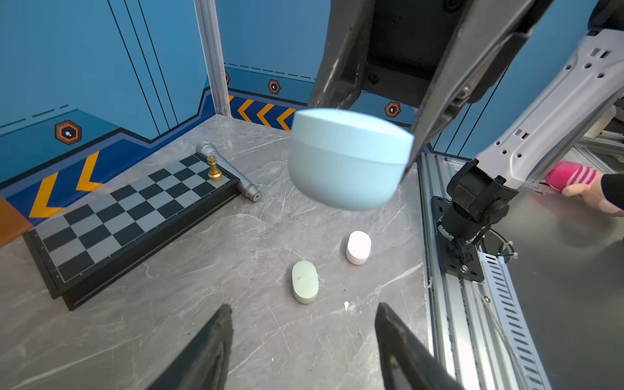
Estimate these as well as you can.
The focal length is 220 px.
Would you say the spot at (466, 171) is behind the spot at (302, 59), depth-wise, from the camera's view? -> Nope.
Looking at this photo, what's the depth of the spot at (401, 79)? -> Roughly 137 millimetres.
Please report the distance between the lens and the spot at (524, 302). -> Roughly 366 millimetres.
